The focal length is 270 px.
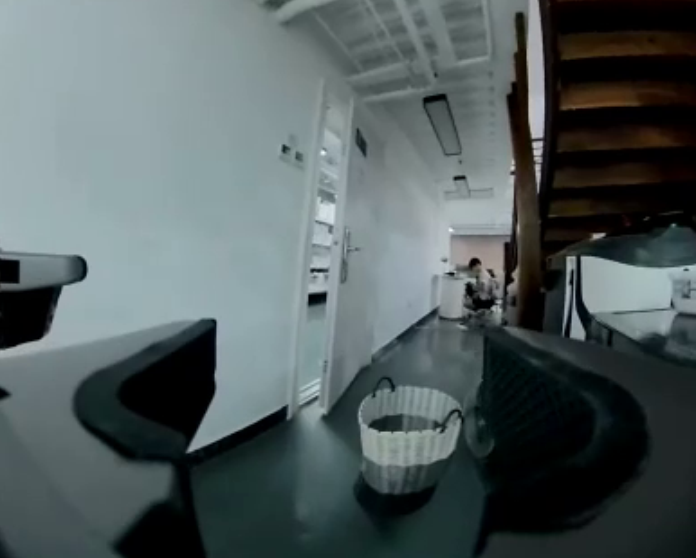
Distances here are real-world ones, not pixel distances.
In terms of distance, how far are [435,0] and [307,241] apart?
4.910 feet

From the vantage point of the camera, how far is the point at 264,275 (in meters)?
1.28

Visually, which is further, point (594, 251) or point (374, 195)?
point (374, 195)

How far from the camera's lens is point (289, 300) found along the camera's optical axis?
147.2 cm

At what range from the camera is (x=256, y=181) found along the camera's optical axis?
3.772 feet

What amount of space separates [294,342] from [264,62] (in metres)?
1.49

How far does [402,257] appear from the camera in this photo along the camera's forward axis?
3.09 metres

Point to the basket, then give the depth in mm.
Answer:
(412,437), 864 mm

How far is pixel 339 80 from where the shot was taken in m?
1.60

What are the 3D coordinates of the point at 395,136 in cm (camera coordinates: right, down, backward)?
(53.8, -153.9, -266.8)

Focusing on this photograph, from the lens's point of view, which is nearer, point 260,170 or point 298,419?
point 260,170

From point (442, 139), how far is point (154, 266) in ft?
8.68

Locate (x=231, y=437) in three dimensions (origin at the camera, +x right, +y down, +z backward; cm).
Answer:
(-52.6, 76.3, -120.7)

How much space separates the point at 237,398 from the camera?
4.029 feet

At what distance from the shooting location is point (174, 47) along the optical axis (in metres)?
0.65

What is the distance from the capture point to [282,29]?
1.05m

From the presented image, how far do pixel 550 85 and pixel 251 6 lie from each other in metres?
1.57
